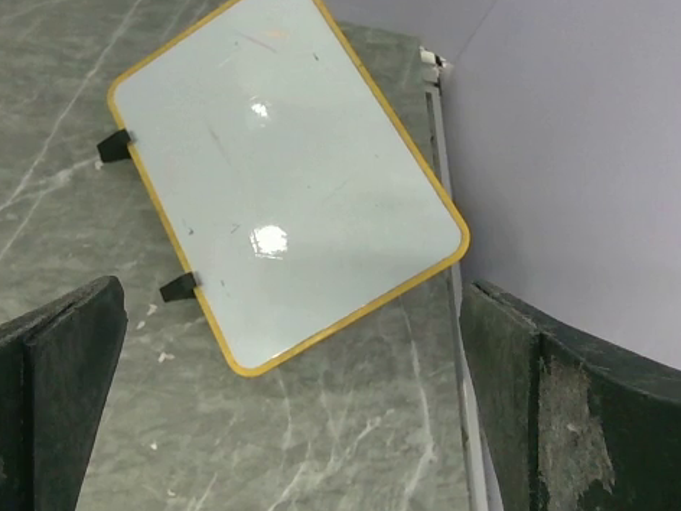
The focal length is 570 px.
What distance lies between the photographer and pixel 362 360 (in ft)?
1.66

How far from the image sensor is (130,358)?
1.467 ft

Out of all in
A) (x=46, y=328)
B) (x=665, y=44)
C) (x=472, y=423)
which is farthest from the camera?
(x=472, y=423)

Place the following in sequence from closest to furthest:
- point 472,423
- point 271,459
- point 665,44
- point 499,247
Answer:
point 665,44
point 271,459
point 472,423
point 499,247

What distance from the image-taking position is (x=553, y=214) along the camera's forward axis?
1.635 ft

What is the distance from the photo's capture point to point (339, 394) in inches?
19.22

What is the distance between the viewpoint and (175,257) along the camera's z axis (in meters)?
0.49

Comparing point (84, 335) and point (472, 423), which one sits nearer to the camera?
point (84, 335)

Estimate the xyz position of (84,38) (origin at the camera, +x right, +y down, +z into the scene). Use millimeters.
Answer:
(-262, -222, 553)

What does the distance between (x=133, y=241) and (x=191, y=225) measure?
60mm

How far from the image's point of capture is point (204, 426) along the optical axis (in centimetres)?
44.4

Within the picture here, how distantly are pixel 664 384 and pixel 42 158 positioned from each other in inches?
20.67

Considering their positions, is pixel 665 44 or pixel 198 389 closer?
pixel 665 44

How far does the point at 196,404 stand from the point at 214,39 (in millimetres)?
310

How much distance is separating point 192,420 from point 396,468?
0.17m

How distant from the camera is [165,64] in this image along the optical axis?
493 millimetres

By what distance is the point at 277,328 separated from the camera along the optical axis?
1.451 feet

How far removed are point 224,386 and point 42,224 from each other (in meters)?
0.21

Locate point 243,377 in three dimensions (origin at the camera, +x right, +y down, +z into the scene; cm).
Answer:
(-8.0, 9.9, 46.8)

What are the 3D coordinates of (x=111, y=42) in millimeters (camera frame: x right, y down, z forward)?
(-237, -220, 561)

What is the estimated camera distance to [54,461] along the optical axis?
0.11 m

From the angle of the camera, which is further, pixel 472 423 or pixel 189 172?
pixel 472 423

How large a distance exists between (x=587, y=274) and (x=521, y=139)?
0.17 metres
